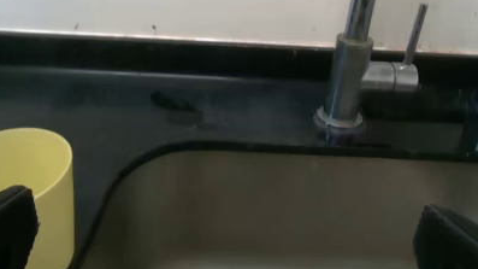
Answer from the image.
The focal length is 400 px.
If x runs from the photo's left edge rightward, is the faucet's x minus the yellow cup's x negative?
no
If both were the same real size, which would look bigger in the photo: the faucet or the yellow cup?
the yellow cup
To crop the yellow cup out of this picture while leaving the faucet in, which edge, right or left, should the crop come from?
left
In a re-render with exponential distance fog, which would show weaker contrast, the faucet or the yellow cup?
the faucet
